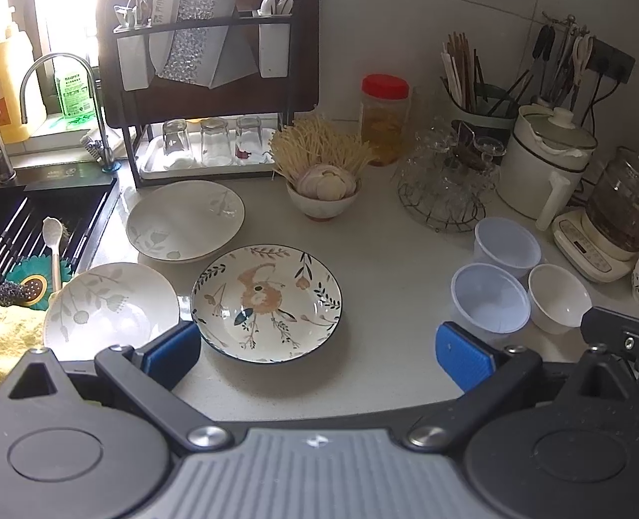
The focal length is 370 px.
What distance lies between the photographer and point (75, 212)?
2.163 ft

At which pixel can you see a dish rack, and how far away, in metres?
(169,26), 0.443 metres

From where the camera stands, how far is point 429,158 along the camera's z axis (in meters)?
0.58

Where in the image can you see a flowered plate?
(266,302)

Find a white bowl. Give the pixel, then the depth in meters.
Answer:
[560,297], 0.513 meters

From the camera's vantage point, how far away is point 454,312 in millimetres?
495

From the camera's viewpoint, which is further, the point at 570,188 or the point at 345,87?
the point at 345,87

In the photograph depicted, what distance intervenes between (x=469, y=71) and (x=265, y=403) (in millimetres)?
686

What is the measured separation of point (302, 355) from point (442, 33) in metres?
0.68

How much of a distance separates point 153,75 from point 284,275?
15.40 inches

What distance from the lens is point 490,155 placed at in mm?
596

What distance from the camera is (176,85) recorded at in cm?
57.8

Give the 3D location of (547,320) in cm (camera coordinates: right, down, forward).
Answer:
(31.8, 8.9, 45.1)

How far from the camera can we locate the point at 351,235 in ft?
1.95

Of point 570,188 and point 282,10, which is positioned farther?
point 570,188

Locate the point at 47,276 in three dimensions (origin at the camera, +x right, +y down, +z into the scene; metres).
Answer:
(-0.502, 0.039, 0.560)

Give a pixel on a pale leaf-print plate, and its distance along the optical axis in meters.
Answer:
(112, 307), 0.444 meters

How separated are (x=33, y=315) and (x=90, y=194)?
12.56 inches

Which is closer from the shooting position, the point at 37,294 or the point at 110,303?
the point at 110,303

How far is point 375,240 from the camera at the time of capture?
1.937 feet

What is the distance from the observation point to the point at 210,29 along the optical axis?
467 mm
